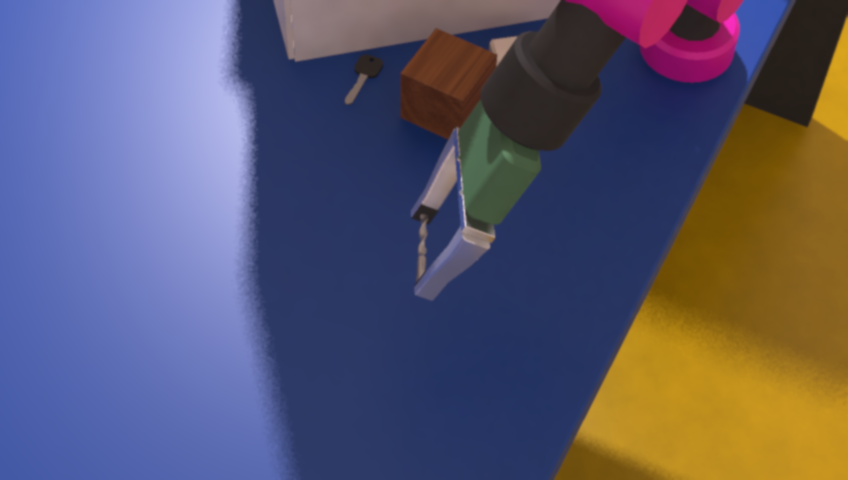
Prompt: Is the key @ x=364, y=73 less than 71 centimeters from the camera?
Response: No.

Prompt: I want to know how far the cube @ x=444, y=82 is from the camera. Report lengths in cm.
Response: 117.7 centimeters.

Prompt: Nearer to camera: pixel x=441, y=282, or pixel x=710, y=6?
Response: Pixel x=441, y=282.

